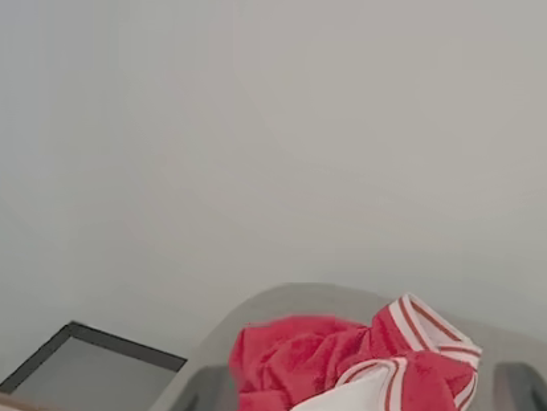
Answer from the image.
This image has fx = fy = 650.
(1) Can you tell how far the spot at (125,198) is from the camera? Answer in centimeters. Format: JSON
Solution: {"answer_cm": 83.9}
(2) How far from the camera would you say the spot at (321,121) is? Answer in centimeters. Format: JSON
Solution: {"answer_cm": 68.0}
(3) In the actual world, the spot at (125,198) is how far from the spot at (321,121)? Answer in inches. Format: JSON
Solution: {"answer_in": 11.3}
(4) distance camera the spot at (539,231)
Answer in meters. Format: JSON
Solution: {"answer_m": 0.632}
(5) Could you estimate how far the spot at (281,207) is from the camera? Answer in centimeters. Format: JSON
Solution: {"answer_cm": 74.8}
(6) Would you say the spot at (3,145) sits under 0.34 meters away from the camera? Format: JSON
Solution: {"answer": false}
